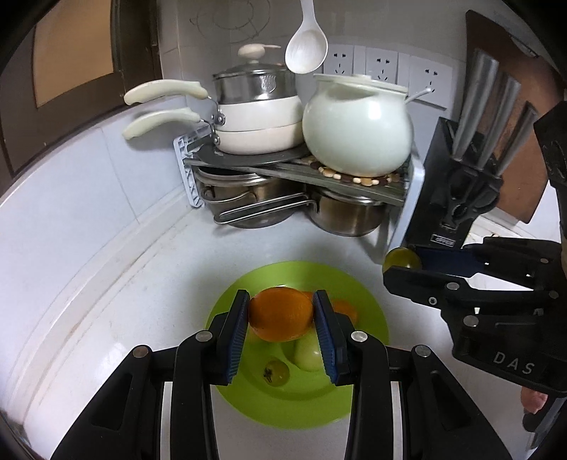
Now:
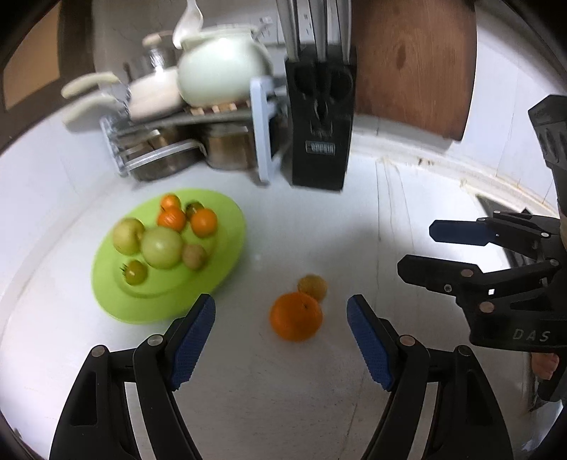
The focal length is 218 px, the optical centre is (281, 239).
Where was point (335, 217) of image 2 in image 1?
hidden
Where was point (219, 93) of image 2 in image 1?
[367, 164]
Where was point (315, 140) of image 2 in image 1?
[441, 234]
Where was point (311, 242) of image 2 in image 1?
[430, 335]
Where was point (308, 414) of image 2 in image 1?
out of view
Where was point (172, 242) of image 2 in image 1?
hidden
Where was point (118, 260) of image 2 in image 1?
hidden
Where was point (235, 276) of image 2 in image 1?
hidden
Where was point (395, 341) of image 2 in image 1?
on the gripper
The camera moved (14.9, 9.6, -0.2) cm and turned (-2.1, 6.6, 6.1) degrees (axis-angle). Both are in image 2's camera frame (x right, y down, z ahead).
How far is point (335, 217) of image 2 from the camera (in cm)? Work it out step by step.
Same point in image 1: hidden, so can't triangulate
Estimated depth ≈ 28.0 cm
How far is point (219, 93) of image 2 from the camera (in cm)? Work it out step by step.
Same point in image 1: (367, 164)
Lens distortion: too large to triangulate
Estimated depth ≈ 24.3 cm
